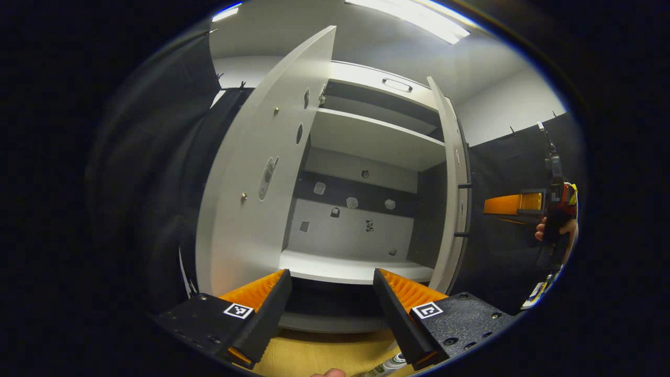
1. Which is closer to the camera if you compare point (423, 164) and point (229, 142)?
point (229, 142)
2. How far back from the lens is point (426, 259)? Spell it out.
forty-eight centimetres
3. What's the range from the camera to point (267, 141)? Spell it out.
fourteen centimetres
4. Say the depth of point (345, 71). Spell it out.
forty-four centimetres
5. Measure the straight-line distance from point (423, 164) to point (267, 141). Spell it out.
sixty-one centimetres
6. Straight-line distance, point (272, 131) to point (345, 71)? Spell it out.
fifty-one centimetres
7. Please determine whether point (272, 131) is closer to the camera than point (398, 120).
yes
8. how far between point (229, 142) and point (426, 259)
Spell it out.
sixty-four centimetres
